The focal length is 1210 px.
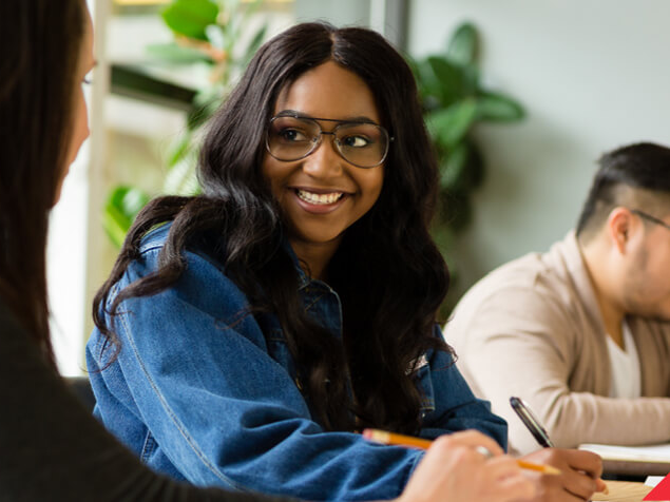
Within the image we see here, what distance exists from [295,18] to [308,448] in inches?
169

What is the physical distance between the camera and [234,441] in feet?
4.49

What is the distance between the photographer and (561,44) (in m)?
5.60

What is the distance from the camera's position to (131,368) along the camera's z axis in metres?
1.49

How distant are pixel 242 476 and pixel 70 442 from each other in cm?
46

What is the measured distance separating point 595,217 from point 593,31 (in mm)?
2579

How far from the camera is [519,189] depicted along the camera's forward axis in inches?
223

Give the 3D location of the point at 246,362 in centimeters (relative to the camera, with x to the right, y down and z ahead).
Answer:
(-11, 13, 147)

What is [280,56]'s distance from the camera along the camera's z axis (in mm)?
1745

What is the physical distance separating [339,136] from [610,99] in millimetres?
4026

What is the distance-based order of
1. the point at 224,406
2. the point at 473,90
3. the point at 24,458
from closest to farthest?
the point at 24,458, the point at 224,406, the point at 473,90

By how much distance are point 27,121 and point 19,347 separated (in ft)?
0.66

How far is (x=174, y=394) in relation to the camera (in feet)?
4.67

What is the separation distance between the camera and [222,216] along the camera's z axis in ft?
5.39

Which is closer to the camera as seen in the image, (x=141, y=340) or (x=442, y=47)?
(x=141, y=340)

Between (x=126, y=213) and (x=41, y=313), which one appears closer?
(x=41, y=313)

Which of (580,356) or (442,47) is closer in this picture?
(580,356)

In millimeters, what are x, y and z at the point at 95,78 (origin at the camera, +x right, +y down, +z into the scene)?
(-764, -550, 3841)

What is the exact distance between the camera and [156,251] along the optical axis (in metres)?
1.57

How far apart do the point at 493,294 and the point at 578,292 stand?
300 millimetres

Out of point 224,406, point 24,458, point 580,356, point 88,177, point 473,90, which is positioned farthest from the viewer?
point 473,90

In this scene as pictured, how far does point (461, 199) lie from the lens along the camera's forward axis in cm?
563

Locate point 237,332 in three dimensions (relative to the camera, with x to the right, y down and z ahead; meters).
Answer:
(-0.12, 0.10, 1.51)
